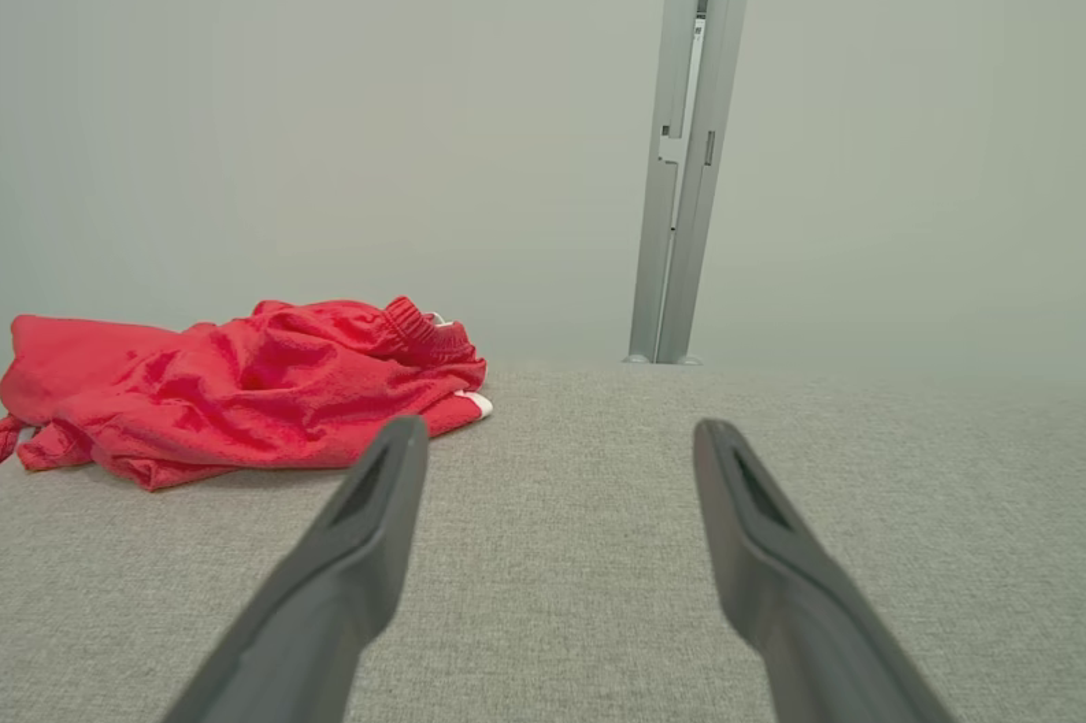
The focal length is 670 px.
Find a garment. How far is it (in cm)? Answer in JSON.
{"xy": [269, 389], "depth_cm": 33.6}
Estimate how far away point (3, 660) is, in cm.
24.4
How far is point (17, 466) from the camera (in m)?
0.377
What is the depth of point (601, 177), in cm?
72.1
